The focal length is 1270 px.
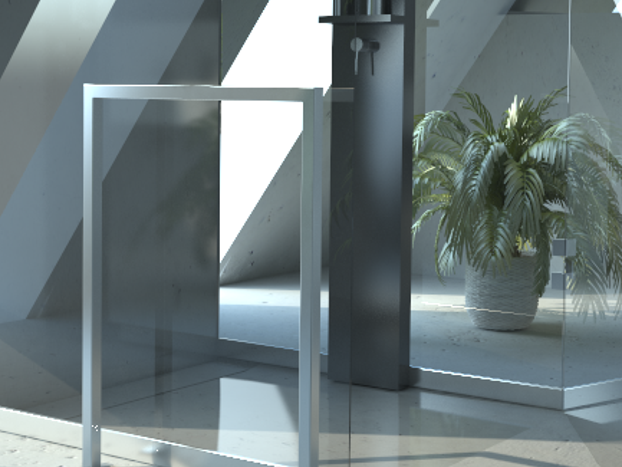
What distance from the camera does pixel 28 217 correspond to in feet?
10.4

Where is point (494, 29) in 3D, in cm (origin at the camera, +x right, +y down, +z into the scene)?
(51, -57, 348)

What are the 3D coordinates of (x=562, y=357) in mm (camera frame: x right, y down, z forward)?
(683, 336, 3442)

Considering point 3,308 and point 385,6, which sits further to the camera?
point 385,6

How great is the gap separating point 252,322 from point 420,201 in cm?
104

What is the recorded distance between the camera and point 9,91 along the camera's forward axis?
317 cm

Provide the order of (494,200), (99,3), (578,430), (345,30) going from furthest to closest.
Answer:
1. (494,200)
2. (578,430)
3. (99,3)
4. (345,30)

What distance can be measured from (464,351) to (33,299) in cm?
121

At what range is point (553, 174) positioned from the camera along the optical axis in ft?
11.2

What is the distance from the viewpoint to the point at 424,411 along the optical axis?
3.47 m

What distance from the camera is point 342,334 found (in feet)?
8.63

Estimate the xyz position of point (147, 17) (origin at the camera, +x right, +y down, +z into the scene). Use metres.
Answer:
(-0.37, -0.49, 2.89)

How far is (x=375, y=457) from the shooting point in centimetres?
303

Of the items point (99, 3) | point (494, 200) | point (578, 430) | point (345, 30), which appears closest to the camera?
point (345, 30)

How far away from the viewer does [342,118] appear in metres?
2.59

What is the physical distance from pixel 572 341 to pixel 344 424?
35.5 inches

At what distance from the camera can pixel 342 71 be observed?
2.58 metres

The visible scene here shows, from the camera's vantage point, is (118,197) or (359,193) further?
(359,193)

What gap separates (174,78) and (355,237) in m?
1.06

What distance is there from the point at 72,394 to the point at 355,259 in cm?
99

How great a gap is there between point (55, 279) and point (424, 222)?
1.09m

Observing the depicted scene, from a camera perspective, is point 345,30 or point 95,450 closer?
point 345,30

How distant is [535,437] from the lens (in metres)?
3.18
